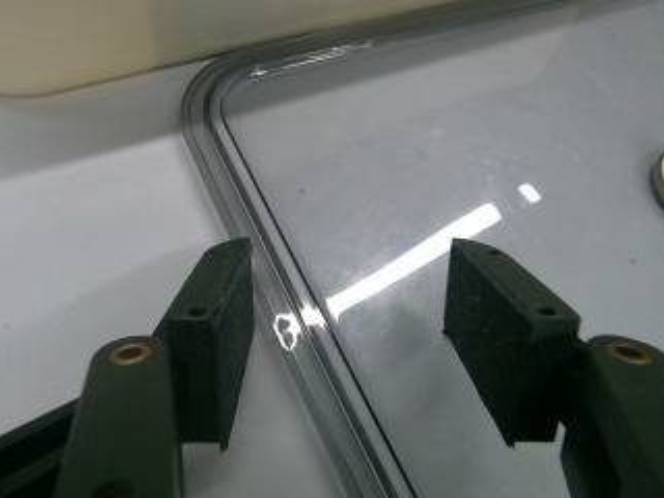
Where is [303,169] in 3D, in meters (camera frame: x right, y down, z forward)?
(-0.008, -0.023, 0.131)

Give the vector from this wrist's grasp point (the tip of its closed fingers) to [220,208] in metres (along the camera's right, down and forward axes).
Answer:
(-0.033, -0.018, 0.005)

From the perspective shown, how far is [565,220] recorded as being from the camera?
14.2 centimetres

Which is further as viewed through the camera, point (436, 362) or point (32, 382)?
point (436, 362)

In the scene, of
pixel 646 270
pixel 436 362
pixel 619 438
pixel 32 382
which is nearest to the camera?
pixel 619 438

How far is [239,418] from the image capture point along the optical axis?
0.097 meters

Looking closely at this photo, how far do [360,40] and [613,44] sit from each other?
11.2cm

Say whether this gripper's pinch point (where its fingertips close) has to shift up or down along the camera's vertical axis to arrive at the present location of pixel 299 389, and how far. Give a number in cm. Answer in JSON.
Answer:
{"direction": "down", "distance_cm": 2.4}

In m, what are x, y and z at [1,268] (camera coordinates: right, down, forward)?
(-0.078, 0.005, 0.101)

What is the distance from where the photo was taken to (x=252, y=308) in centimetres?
10.3

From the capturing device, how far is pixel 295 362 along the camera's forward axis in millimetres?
105

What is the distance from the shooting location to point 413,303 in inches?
4.65

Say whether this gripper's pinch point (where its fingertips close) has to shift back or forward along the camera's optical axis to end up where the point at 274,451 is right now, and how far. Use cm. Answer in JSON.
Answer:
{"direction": "back", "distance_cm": 1.9}

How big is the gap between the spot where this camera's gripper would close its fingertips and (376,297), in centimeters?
1.0

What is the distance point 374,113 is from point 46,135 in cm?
9.7

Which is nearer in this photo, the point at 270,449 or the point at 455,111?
the point at 270,449

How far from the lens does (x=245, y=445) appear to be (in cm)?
9.5

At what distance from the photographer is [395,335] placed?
0.113 m

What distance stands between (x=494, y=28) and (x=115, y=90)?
0.144 meters

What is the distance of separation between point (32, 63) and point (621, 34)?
0.727 feet

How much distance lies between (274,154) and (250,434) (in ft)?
0.250

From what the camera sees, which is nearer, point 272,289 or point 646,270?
point 272,289

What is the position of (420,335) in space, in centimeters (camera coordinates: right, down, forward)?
(2.2, 2.2, 11.4)

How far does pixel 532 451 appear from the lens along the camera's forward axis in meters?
0.106

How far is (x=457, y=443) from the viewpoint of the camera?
0.104 metres

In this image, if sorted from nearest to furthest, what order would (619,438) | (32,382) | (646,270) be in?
(619,438), (32,382), (646,270)

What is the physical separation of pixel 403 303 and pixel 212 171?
0.208 feet
